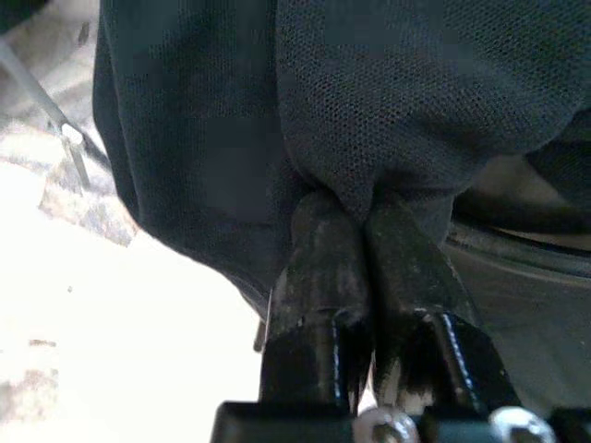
Looking at this photo, what's the depth of pixel (194, 306)?
[1] 32.3 inches
[2] 15.2 inches
1
Looking at this photo, what's the depth of pixel (312, 117)?
[1] 0.4 inches
[2] 1.6 inches
[3] 0.8 inches
[4] 3.1 inches
4
Looking at this photo, what's the depth of pixel (207, 106)?
[1] 1.8 inches
[2] 4.0 inches
2
Looking at this photo, what's the depth of pixel (174, 389)?
[1] 29.0 inches
[2] 55.7 inches
[3] 15.1 inches
1
Looking at this photo, what's the depth of pixel (86, 208)?
[1] 25.5 inches
[2] 38.9 inches
2
Looking at this photo, what's the depth of pixel (150, 355)?
[1] 14.8 inches
[2] 30.6 inches
2
Please tell me the depth of pixel (239, 317) as seen from the camera.
[1] 220.7 inches
[2] 115.2 inches
[3] 31.4 inches
[4] 60.2 inches
3
